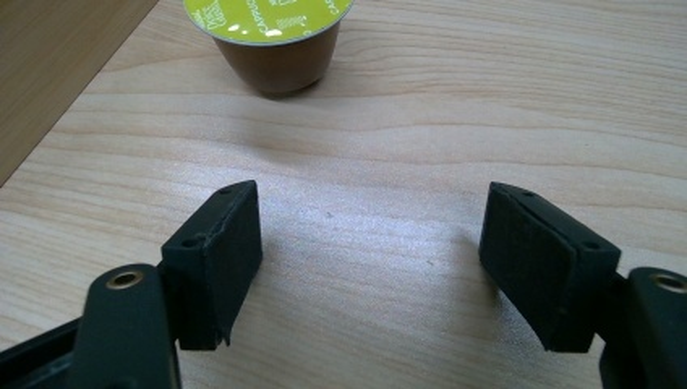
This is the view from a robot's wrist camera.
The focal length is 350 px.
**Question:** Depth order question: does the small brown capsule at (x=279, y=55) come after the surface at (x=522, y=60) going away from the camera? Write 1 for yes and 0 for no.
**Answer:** 0

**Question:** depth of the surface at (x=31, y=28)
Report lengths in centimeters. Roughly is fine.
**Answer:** Approximately 11 cm

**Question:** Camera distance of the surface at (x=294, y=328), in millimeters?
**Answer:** Approximately 95 mm

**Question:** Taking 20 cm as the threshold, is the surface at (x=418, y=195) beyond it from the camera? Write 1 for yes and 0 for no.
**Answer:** 0

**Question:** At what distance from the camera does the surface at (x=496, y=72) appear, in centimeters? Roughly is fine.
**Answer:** Approximately 14 cm

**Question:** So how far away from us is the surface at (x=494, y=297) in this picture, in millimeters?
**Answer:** Approximately 99 mm

